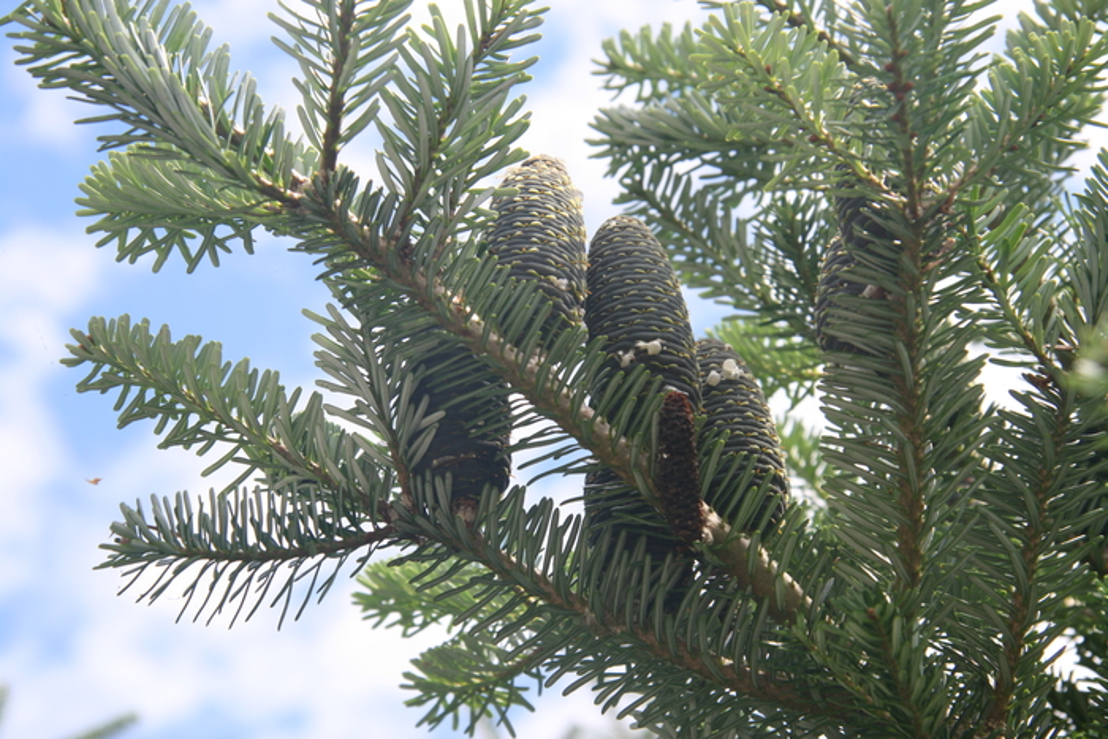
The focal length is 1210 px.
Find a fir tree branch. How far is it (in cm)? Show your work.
Position in the image: (569, 412)
Opposite edges: (317, 203), (806, 606)
Apparent size = sqrt((806 - 317)**2 + (606 - 203)**2) = 634 px
Physical size ~ 17.1 cm
Distance from the camera = focal length * physical size / apparent size = 1210 * 17.1 / 634 = 32.6 cm
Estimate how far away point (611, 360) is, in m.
0.345
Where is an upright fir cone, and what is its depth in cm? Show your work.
Position in the image: (635, 339)
Opposite edges: (632, 545), (635, 219)
Apparent size = sqrt((635 - 632)**2 + (545 - 219)**2) = 326 px
Physical size ~ 9.4 cm
Distance from the camera = focal length * physical size / apparent size = 1210 * 9.4 / 326 = 34.9 cm
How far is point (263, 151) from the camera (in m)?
0.314
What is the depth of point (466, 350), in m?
0.338
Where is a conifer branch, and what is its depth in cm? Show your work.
Position in the image: (659, 643)
Opposite edges: (472, 548), (839, 716)
Apparent size = sqrt((839 - 472)**2 + (716 - 548)**2) = 404 px
Physical size ~ 10.8 cm
Distance from the camera = focal length * physical size / apparent size = 1210 * 10.8 / 404 = 32.3 cm
